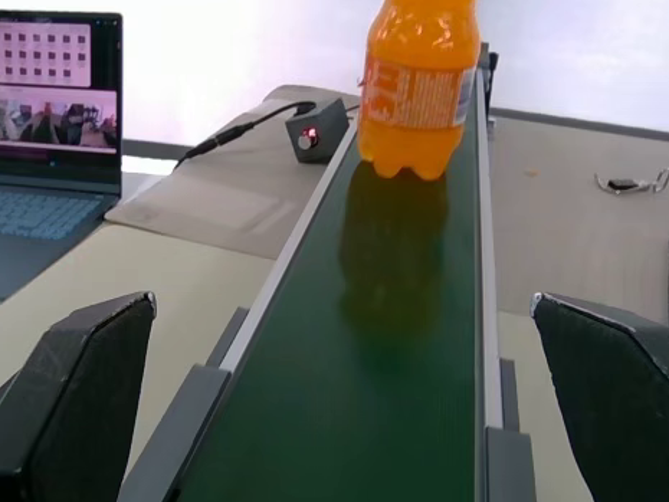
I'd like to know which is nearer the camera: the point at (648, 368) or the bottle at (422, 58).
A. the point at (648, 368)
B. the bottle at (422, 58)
A
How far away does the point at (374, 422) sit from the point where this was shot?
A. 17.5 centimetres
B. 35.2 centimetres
A
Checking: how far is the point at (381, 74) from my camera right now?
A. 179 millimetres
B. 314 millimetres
B
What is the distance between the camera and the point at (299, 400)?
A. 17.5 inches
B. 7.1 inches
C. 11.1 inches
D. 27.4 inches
B
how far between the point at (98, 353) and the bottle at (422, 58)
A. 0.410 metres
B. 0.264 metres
B
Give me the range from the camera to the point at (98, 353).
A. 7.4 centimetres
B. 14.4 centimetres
A
